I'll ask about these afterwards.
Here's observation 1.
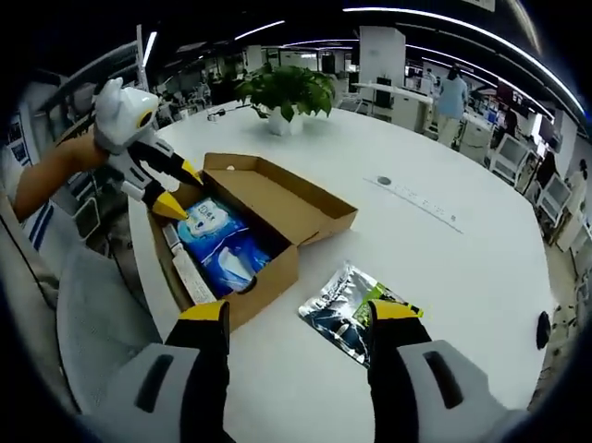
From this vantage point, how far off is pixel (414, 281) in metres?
0.272 meters

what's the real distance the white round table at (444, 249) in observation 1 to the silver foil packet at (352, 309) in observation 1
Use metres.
0.237 meters

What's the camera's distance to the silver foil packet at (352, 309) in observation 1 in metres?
0.252 meters

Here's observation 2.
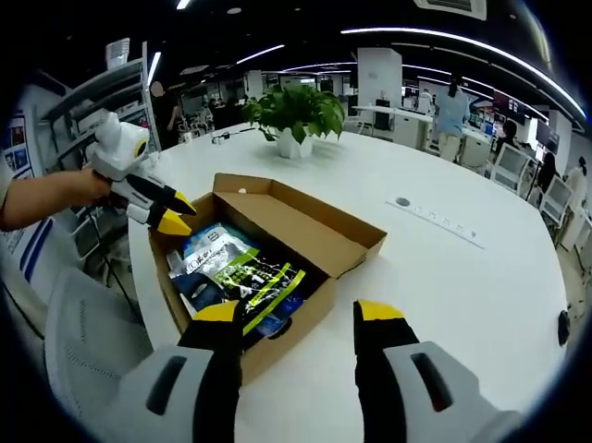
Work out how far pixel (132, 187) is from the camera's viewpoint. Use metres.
0.207 meters

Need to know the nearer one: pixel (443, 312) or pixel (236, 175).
pixel (443, 312)

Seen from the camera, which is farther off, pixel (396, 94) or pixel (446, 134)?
pixel (396, 94)

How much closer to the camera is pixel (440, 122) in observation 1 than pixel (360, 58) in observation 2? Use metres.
2.160 meters

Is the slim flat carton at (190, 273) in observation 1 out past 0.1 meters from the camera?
yep

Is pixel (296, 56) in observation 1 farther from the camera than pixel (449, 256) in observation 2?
yep

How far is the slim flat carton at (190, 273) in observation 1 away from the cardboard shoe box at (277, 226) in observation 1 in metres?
0.141 meters

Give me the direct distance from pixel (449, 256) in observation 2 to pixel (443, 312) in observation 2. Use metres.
0.132 meters

